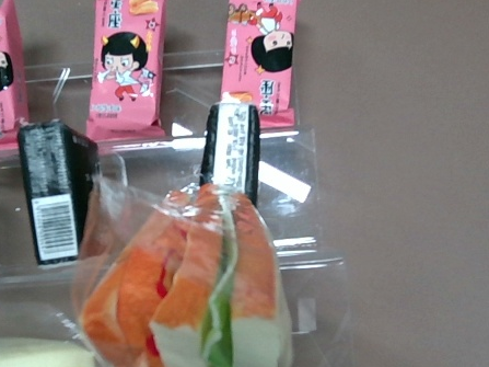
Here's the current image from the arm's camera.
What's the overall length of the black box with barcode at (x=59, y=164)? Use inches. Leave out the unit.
2.9
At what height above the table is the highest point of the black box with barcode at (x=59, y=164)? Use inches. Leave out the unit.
5.7
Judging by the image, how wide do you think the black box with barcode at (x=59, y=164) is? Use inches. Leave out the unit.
1.3
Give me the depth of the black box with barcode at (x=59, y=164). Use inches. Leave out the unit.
8.5
